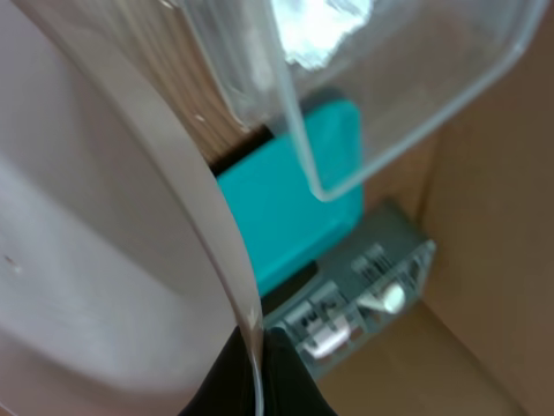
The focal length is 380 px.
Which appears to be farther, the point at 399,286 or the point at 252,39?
the point at 399,286

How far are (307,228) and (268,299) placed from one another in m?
0.17

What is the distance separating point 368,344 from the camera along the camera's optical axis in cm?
120.0

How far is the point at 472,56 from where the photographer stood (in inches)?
10.98

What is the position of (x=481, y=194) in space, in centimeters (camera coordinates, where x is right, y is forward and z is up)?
(32.5, 60.7, 2.1)

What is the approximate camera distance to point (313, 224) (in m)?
0.53

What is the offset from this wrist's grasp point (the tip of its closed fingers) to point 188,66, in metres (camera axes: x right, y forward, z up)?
(-0.053, 0.147, 0.126)

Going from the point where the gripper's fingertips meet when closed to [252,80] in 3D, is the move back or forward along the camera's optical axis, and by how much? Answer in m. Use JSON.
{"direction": "forward", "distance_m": 0.126}

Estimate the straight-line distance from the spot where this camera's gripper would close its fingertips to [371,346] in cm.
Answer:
121.3

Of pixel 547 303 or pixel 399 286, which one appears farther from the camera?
pixel 399 286

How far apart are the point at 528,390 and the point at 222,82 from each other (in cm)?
104.5

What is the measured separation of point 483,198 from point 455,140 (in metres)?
0.11

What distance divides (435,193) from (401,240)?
0.578 ft

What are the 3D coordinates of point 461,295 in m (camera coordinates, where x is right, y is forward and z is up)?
(0.437, 0.907, -0.208)

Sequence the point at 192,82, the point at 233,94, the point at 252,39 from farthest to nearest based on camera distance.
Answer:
1. the point at 233,94
2. the point at 192,82
3. the point at 252,39

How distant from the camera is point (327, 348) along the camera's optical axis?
795mm

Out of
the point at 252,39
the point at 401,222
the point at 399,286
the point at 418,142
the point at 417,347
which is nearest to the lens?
the point at 252,39

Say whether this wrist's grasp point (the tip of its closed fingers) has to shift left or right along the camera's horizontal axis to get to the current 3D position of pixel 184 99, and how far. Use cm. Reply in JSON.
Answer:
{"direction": "left", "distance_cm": 6.0}

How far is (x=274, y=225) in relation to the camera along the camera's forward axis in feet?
1.53

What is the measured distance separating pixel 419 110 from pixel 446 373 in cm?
109.0

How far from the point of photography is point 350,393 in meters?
1.16

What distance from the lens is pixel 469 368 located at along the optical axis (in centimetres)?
111.4

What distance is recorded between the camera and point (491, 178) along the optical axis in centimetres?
56.4

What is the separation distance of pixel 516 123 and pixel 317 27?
0.38 meters

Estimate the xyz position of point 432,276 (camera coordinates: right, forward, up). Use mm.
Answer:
(403, 990, -179)

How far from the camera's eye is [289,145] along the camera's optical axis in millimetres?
365

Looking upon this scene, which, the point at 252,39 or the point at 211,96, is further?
the point at 211,96
